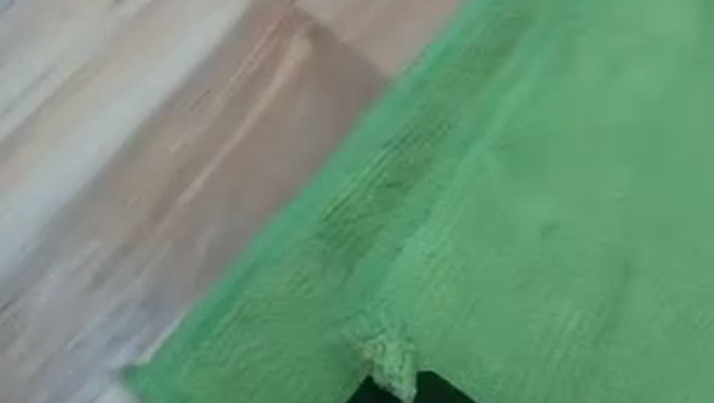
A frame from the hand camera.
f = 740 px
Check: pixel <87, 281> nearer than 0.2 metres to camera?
Yes
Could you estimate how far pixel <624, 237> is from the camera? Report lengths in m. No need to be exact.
Around 0.16 metres
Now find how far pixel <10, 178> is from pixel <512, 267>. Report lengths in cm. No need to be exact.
Around 11 centimetres
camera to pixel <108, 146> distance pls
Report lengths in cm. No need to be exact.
Around 16 centimetres
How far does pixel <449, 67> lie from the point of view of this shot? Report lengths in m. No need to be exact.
Around 0.18 metres
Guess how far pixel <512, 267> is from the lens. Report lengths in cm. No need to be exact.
Around 16 centimetres
